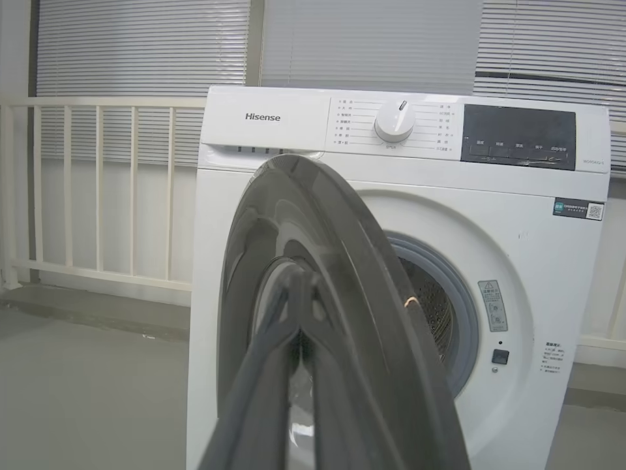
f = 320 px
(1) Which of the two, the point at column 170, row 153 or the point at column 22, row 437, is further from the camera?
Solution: the point at column 170, row 153
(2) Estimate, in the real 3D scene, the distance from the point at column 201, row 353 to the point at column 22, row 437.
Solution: 28.2 in
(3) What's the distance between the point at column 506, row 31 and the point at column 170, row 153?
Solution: 55.5 in
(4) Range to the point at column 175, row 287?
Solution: 55.5 in
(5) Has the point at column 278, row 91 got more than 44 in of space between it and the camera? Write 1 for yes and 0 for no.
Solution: 0
